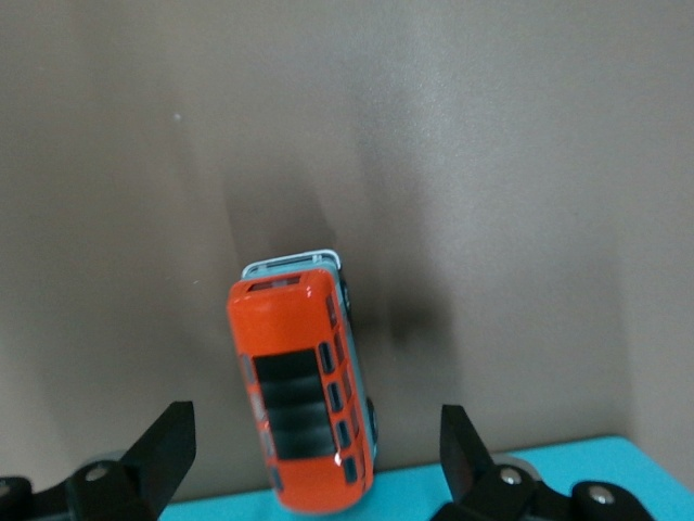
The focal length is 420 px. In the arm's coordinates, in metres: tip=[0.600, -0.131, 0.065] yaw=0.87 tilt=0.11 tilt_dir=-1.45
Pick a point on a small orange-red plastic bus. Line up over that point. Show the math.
Small orange-red plastic bus: at (287, 306)
Where the gripper would land: (324, 406)
Gap right in the image ≈ -0.013 m
Gap up in the image ≈ 0.042 m
Image right, in the arm's axes = (cos(yaw), sin(yaw)) = (cos(0.87), sin(0.87)) = (0.645, 0.764)
Image up, in the arm's axes = (-sin(yaw), cos(yaw)) = (-0.764, 0.645)
Move = gap right * image right + gap up * image up = -0.013 * (0.645, 0.764) + 0.042 * (-0.764, 0.645) = (-0.040, 0.017) m
New position = tip + move = (0.600, -0.131) + (-0.040, 0.017) = (0.560, -0.114) m
Distance to move = sqrt((-0.040)^2 + 0.017^2) = 0.043 m
Lined up to begin with (within 0.02 m)? 0.043 >= 0.02, so no
